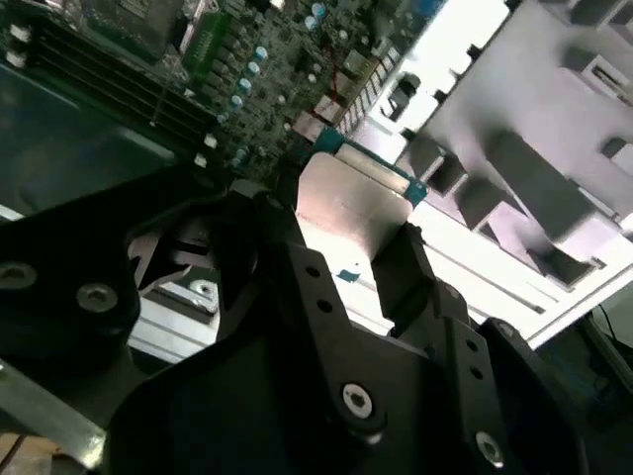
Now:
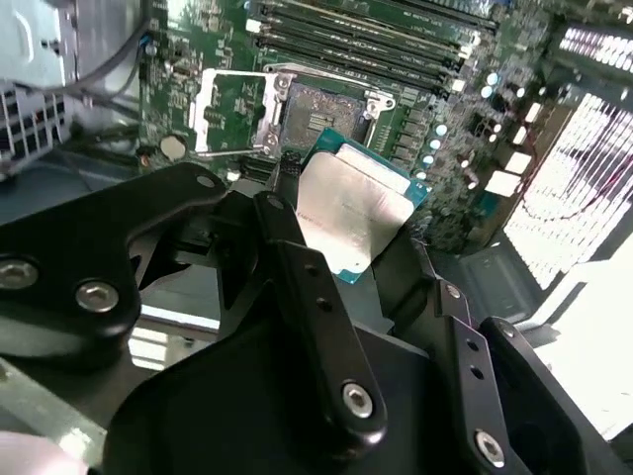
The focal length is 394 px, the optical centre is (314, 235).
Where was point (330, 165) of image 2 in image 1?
moved
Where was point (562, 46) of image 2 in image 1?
out of view
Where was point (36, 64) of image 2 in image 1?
out of view
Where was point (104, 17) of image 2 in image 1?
out of view
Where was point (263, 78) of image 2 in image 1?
out of view
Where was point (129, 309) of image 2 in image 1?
on the gripper
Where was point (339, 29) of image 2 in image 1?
out of view
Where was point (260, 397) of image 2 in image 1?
on the gripper
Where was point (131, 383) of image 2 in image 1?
on the gripper
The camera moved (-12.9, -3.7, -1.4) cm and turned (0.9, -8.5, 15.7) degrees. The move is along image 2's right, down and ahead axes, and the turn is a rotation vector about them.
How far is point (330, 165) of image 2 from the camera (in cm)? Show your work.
Same point in image 1: it moved, so can't triangulate
Estimated depth ≈ 13.4 cm
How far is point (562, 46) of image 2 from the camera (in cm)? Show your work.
Same point in image 1: out of view, so can't triangulate
Estimated depth ≈ 26.1 cm
